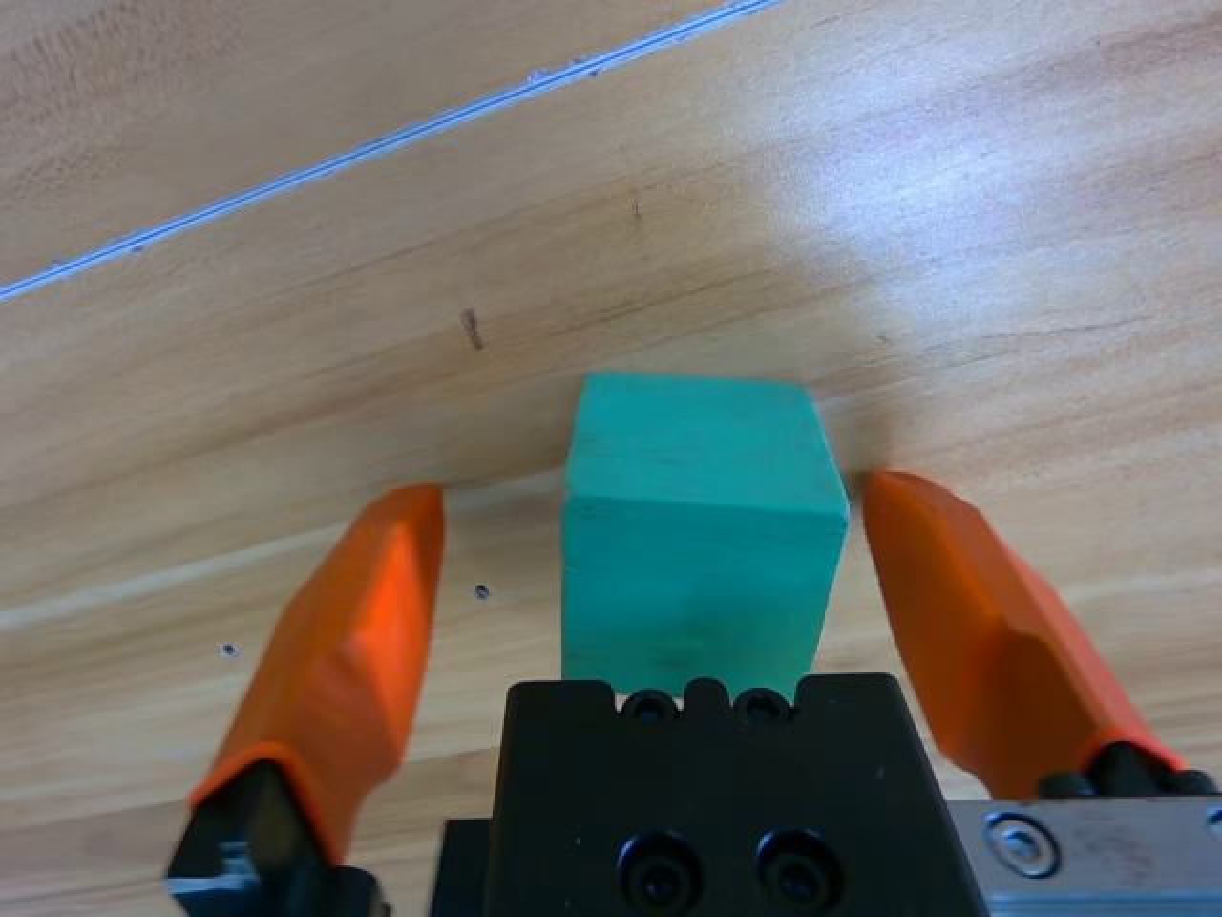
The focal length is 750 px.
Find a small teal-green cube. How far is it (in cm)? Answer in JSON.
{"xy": [707, 505], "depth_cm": 10.3}
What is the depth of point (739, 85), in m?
0.112
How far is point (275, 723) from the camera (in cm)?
8.4
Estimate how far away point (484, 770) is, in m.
0.207
